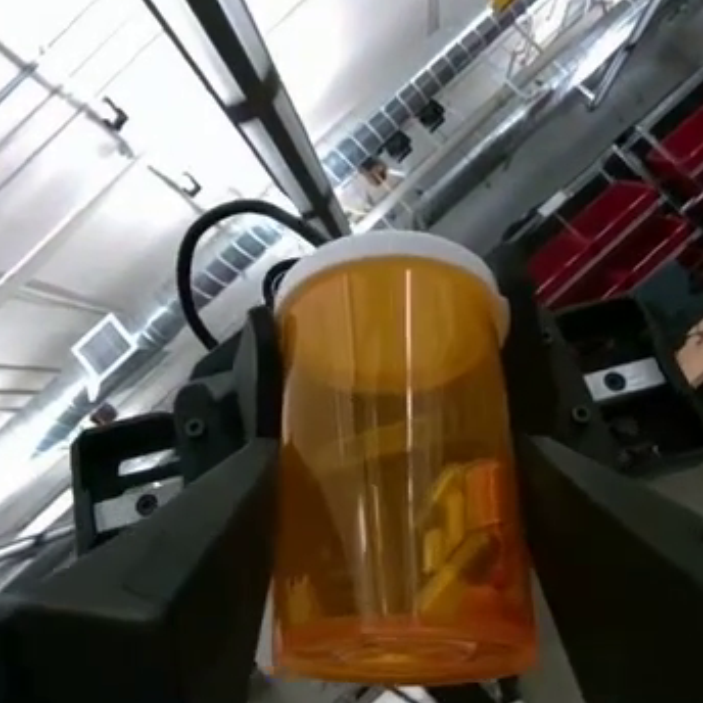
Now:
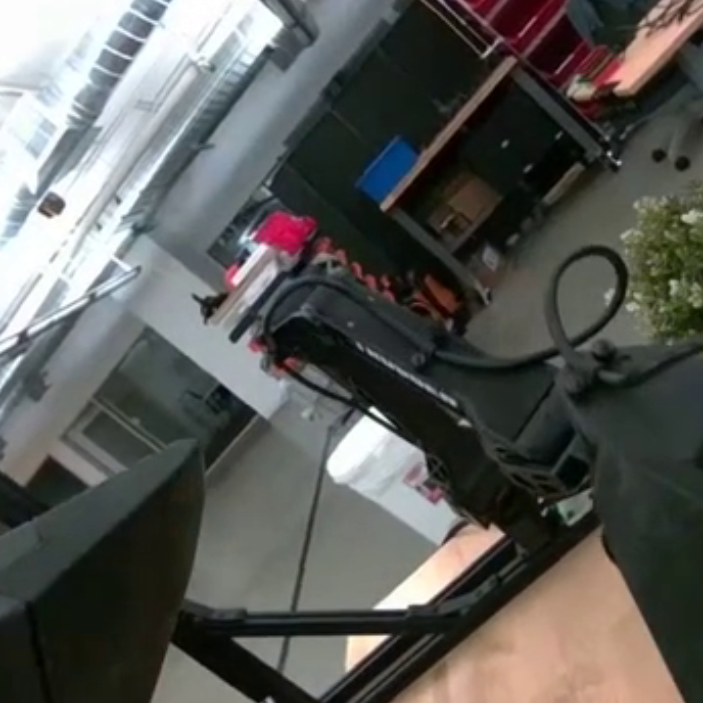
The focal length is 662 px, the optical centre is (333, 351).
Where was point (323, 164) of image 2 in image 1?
hidden
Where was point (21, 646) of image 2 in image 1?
on the gripper
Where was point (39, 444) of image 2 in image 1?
hidden
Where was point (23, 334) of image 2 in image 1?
[40, 536]
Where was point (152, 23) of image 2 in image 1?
[237, 272]
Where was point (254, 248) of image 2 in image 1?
hidden
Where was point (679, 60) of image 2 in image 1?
out of view
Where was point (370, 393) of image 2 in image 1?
moved
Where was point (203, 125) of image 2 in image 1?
hidden
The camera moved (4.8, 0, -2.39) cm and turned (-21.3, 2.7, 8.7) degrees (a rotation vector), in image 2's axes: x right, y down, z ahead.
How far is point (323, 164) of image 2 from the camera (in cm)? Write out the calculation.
In image 1: hidden, so can't triangulate
Depth by eye: about 472.2 cm
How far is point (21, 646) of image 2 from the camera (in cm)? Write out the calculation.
In image 1: it moves with the camera, so can't triangulate
Depth by eye: about 5.7 cm
